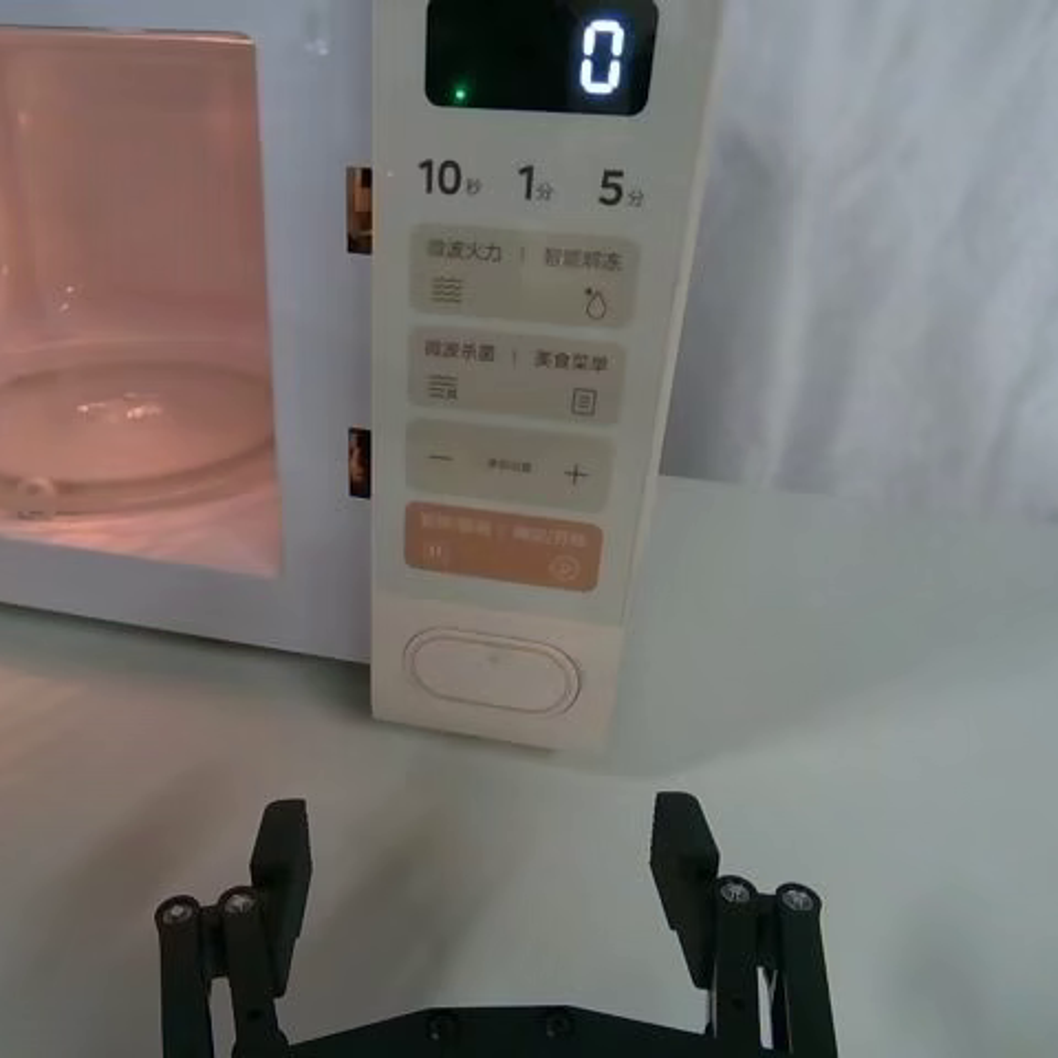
| physical length of the button near (490, 673) | 5.7 cm |
